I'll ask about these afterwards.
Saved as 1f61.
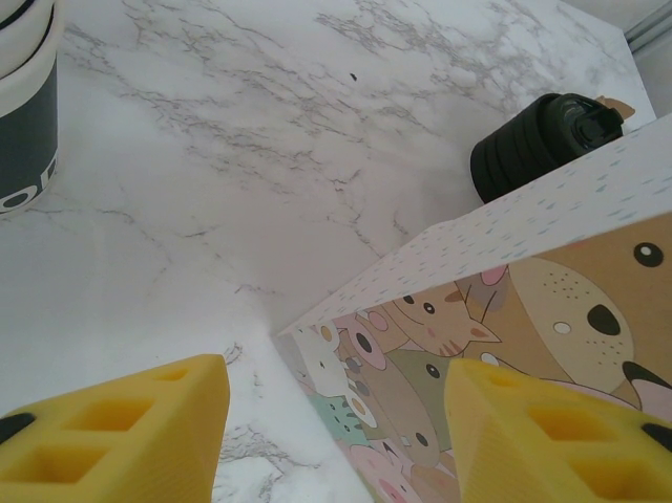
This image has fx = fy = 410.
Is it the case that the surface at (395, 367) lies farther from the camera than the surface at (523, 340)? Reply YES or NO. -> YES
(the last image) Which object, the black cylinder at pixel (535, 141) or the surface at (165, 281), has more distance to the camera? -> The black cylinder at pixel (535, 141) lies farther out.
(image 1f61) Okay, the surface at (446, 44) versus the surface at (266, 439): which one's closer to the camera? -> The surface at (266, 439) is in front.
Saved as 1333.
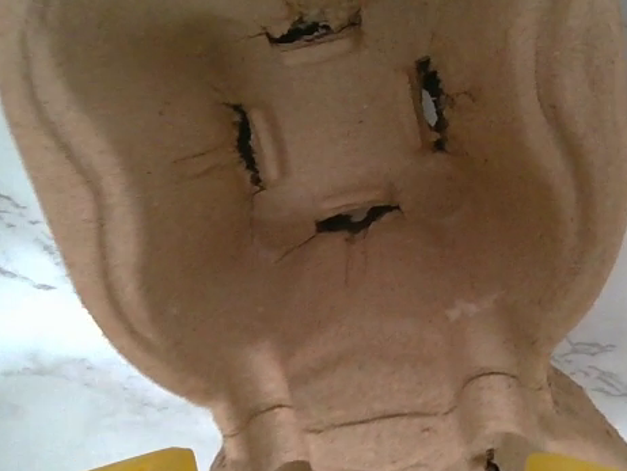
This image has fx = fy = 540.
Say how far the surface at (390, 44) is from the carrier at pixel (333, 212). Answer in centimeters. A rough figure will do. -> About 4 centimetres apart.
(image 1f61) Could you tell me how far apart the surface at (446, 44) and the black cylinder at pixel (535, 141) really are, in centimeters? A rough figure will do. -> roughly 16 centimetres
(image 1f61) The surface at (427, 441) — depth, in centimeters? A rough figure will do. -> Looks like 14 centimetres.
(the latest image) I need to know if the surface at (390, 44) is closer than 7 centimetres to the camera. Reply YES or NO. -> NO
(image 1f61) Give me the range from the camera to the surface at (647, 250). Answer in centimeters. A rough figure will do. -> 6 centimetres or so.
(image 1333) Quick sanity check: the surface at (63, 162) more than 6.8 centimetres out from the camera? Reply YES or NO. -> YES
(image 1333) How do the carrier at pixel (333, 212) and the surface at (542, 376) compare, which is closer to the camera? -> The surface at (542, 376) is nearer.
